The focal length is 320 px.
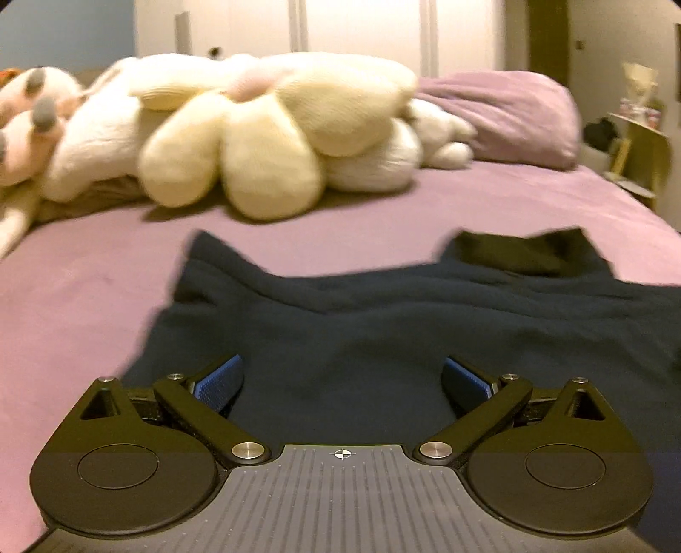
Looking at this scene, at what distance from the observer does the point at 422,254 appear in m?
0.320

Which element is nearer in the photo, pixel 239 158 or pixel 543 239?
pixel 543 239

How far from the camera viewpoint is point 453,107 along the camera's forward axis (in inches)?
23.79

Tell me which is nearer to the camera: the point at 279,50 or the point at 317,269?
the point at 317,269

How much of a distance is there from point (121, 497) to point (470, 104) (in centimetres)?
80.1

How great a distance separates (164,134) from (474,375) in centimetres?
51.9

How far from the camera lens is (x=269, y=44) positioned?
1.586 metres

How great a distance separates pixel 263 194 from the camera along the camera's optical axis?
40.4 cm

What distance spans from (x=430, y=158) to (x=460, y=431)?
57.9 centimetres

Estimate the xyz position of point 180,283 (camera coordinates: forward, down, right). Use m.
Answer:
(0.157, 0.002, -0.088)

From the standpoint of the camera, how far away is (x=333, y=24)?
4.923ft

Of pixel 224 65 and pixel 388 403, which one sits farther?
pixel 224 65

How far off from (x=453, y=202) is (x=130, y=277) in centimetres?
44.7

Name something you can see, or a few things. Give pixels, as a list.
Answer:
- limp navy cotton garment [383, 323]

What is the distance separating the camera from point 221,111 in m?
0.416

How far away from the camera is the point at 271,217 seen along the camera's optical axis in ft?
1.381

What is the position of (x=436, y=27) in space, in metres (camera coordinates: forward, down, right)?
(1.451, -1.599, 0.597)

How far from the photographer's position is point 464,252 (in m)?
0.229
